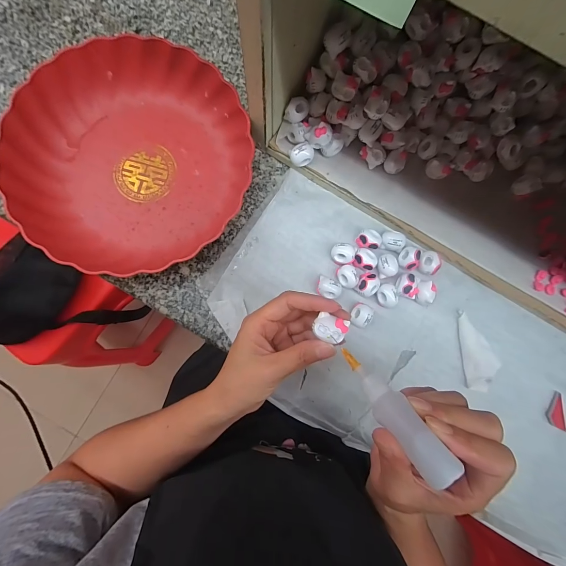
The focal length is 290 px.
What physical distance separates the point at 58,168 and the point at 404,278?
398 millimetres

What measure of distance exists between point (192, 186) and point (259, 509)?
1.029 feet

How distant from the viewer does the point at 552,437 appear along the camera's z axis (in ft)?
1.032

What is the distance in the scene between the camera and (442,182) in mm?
322

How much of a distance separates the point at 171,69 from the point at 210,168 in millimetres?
111

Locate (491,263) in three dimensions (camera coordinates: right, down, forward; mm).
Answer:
(230, -22, 318)

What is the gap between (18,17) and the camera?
35.0 cm

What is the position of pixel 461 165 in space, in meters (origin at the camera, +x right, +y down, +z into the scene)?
(0.194, -0.128, 0.315)

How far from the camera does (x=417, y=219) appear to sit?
1.050 feet

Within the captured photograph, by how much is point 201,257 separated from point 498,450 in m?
0.291

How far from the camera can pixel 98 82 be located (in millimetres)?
320

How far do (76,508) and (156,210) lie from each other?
0.271 metres

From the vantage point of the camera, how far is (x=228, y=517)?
0.206 metres

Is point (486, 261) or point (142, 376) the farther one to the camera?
point (142, 376)

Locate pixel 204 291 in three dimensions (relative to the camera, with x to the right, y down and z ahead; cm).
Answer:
(-8.6, 0.9, 31.8)

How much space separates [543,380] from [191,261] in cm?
41.3

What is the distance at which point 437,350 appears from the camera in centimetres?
32.0

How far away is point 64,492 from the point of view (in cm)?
23.0

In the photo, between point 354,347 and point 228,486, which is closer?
point 228,486

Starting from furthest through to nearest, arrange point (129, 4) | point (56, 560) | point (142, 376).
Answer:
point (142, 376)
point (129, 4)
point (56, 560)

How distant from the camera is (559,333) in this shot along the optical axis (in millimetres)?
321

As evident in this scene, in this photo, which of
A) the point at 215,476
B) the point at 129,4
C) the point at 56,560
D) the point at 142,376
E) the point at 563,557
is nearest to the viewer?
the point at 56,560

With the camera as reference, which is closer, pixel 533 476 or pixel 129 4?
pixel 533 476
